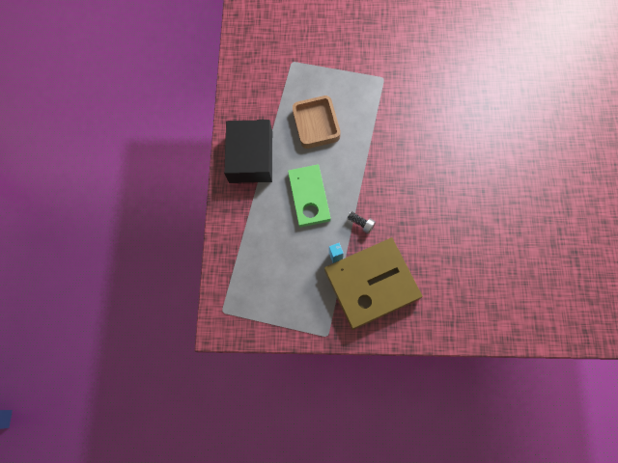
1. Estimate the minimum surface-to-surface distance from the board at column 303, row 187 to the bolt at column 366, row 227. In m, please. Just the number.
0.03
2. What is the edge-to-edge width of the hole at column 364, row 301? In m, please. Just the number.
0.03
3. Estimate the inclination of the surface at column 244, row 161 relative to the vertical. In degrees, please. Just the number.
90
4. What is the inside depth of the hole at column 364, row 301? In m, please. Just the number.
0.02
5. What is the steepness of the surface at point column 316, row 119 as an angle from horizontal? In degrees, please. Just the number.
0
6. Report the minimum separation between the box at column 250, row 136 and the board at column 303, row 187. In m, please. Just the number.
0.03
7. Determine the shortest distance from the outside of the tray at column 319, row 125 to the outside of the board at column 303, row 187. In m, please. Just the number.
0.05
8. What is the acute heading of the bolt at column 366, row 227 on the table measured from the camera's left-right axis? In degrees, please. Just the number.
32
